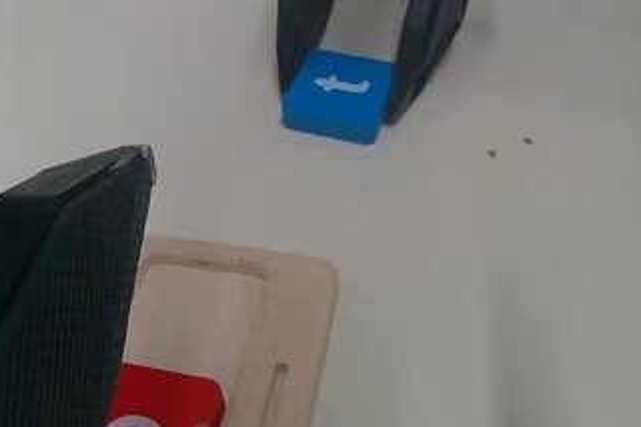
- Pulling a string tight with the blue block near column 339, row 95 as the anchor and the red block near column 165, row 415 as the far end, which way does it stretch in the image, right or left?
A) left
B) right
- A)
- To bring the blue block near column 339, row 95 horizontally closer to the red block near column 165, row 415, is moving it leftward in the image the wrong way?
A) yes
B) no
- B)
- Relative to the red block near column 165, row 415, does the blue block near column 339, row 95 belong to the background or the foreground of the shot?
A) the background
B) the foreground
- A)
